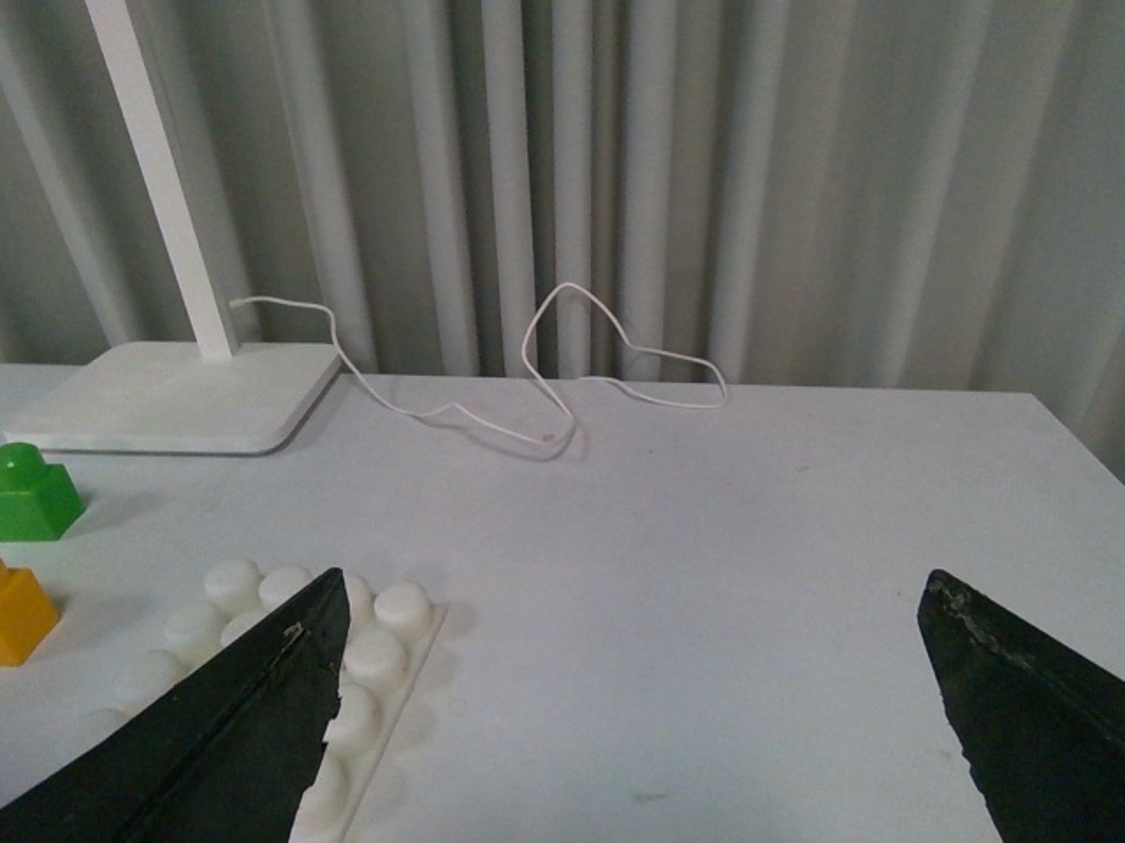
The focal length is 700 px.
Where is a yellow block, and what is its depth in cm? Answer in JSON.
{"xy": [29, 615], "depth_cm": 35.0}
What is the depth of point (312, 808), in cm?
26.8
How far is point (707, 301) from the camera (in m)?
0.599
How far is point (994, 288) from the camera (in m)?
0.578
